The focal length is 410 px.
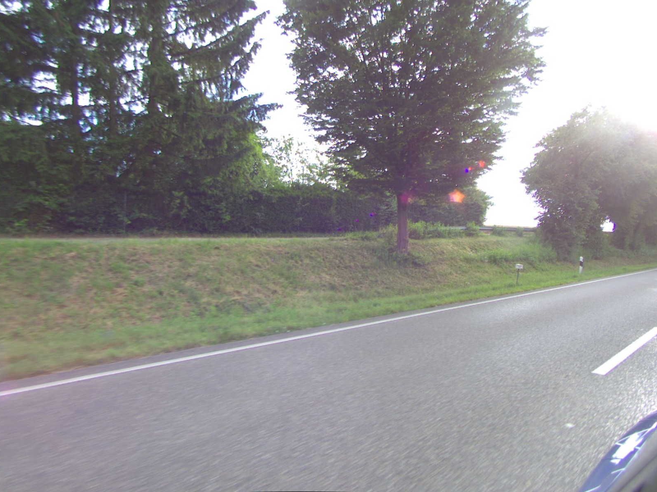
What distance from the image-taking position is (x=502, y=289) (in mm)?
13355

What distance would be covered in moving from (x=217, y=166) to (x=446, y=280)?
10470 millimetres

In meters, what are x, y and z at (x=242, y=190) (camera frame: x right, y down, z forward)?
(-4.06, -2.54, 18.88)

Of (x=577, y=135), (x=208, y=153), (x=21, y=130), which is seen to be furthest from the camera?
(x=577, y=135)

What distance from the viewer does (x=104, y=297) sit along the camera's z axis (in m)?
8.19

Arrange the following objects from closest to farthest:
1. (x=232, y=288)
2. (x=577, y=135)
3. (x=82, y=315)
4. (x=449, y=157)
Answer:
(x=82, y=315) < (x=232, y=288) < (x=449, y=157) < (x=577, y=135)

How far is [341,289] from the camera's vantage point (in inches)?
494

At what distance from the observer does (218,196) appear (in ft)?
58.3

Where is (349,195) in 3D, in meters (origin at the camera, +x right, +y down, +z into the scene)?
(1.23, -2.89, 24.20)

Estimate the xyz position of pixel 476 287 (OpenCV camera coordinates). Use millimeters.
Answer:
(4967, 1339, 14196)

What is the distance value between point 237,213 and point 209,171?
7.32 ft

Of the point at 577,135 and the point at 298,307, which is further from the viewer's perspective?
the point at 577,135

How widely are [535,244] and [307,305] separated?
20912 mm

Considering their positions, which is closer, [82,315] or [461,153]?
[82,315]

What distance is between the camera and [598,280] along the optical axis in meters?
17.5

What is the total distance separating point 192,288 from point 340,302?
397cm

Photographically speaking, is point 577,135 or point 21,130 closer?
point 21,130

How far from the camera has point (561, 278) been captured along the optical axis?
19.0m

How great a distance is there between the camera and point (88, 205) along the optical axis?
14.1 meters

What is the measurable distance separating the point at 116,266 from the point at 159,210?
759 centimetres

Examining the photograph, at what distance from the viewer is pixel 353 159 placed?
15799 millimetres

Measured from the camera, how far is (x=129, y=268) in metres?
9.43

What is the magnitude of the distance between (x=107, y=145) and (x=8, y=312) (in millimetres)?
9133
